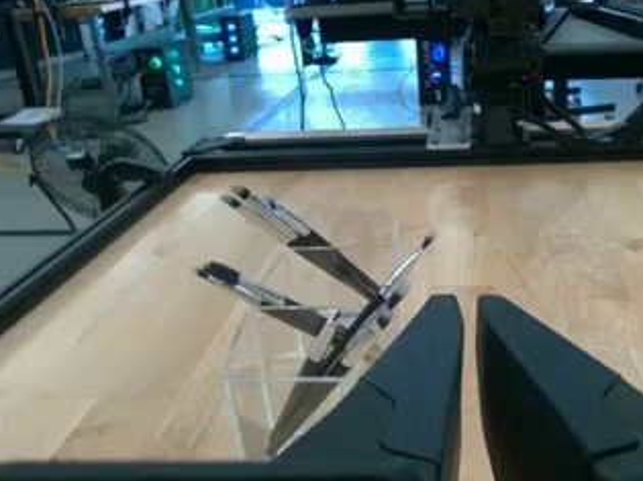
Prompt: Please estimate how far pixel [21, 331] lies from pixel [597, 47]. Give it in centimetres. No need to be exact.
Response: 89

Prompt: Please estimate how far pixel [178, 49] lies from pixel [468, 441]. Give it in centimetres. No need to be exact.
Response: 440

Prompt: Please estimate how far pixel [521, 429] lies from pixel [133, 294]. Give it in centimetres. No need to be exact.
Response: 51

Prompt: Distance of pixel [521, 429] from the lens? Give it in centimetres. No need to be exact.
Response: 8

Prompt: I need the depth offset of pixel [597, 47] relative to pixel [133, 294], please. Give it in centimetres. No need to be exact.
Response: 43

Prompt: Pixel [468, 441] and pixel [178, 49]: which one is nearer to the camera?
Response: pixel [468, 441]

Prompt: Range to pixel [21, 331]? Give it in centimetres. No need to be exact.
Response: 53

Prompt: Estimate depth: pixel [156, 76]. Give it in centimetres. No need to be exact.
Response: 441

